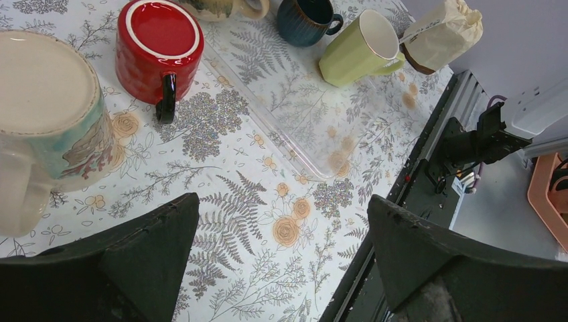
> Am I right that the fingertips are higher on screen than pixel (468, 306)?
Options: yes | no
yes
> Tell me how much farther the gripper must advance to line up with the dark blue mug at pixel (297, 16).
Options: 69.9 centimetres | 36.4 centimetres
36.4 centimetres
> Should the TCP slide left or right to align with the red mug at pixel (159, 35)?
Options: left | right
left
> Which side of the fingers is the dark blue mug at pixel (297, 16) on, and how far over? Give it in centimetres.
right: 1.9 centimetres
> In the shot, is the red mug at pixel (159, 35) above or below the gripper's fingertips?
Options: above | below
above
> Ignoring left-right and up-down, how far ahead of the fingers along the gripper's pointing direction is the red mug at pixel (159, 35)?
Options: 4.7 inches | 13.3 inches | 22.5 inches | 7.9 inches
7.9 inches
